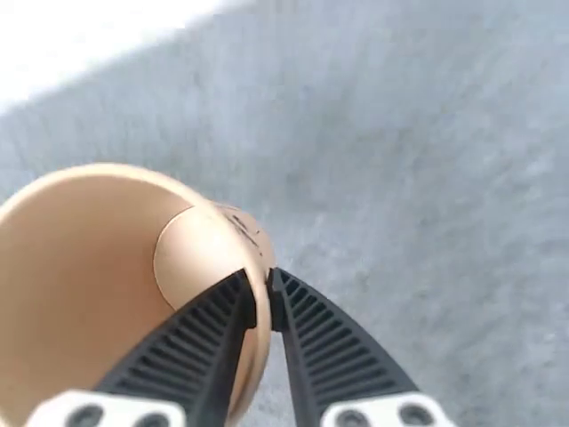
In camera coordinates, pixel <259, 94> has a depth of 292mm.
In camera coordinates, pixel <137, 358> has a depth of 88mm.
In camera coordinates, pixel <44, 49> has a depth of 325mm.
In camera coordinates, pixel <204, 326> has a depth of 102mm.
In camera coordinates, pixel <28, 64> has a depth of 325mm.
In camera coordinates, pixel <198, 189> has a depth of 286mm.
